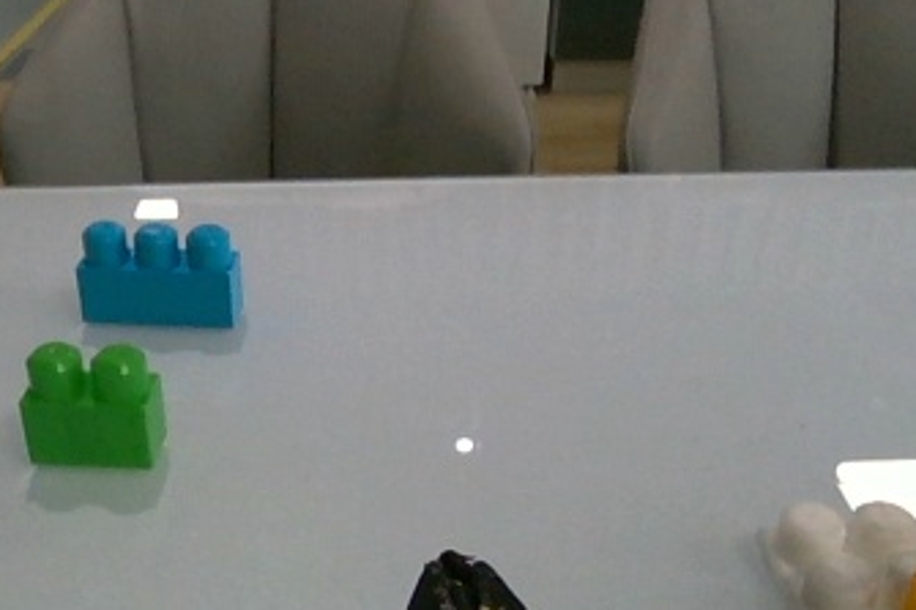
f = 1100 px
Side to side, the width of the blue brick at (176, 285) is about 6.0 centimeters.
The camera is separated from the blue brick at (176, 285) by 64.9 centimeters.
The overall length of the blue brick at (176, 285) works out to 9.8 centimeters.
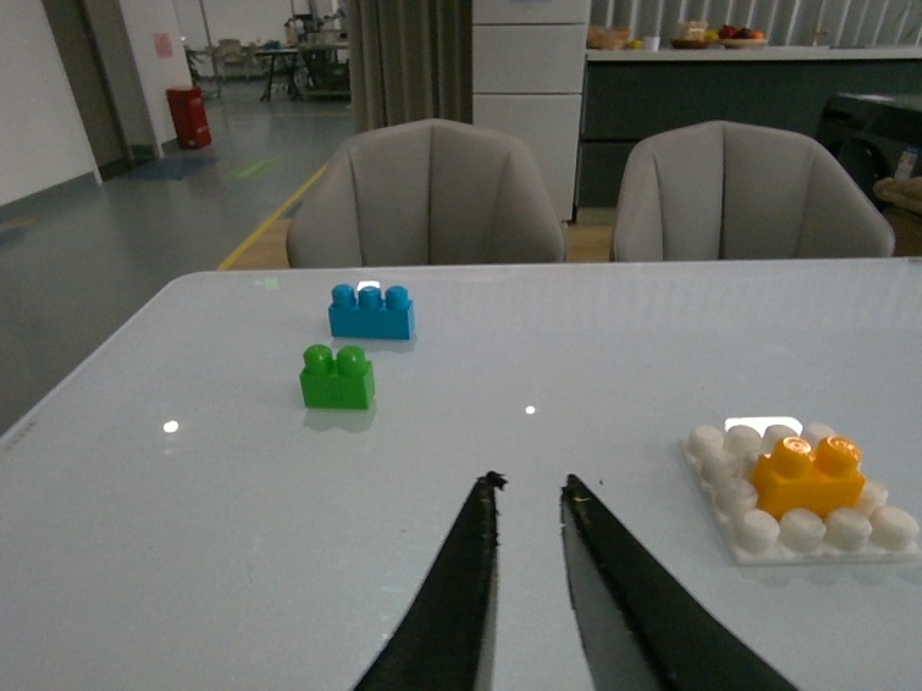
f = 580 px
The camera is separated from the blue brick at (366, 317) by 66.6 centimeters.
